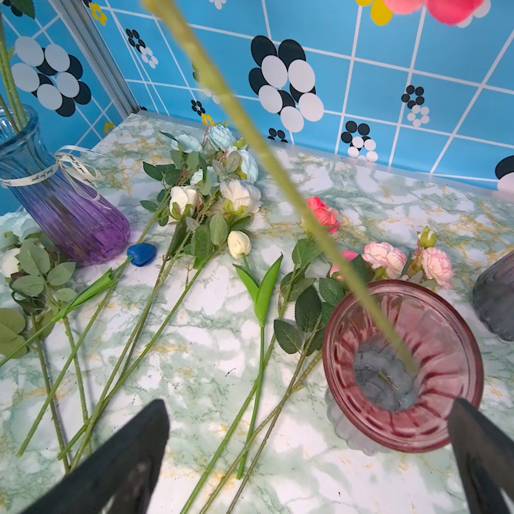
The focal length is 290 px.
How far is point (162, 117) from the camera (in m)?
0.722
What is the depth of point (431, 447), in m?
0.160
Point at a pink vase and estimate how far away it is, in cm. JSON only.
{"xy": [336, 355], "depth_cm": 19.1}
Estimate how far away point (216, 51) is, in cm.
57.5
